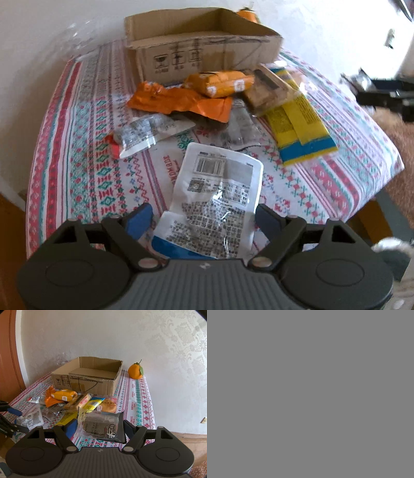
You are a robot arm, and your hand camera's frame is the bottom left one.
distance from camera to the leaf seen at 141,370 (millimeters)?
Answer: 439 mm
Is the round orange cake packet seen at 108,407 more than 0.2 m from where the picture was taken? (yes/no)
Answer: yes
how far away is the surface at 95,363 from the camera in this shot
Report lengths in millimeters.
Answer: 515 mm
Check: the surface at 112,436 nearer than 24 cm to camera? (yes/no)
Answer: yes
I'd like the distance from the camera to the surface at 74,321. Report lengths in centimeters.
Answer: 44.0 cm
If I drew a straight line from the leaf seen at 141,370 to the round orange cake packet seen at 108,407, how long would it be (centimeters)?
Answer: 29.8 cm
